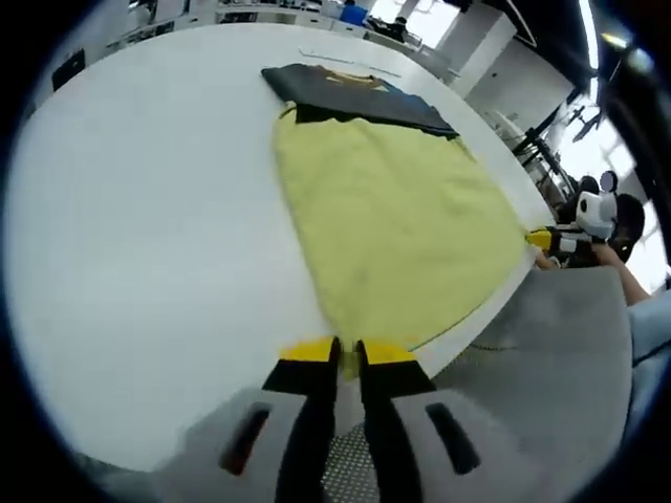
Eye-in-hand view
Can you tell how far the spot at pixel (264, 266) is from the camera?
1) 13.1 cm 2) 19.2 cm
1

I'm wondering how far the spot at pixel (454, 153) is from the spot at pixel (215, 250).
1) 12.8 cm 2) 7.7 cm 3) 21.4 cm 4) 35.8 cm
4

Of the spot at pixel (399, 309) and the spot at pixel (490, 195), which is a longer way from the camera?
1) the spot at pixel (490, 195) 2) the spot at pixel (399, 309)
1

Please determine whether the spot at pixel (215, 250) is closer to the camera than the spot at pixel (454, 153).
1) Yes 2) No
1

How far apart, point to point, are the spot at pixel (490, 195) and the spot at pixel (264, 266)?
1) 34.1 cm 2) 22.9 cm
1

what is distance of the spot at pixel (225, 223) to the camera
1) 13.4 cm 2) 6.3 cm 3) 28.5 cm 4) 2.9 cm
1

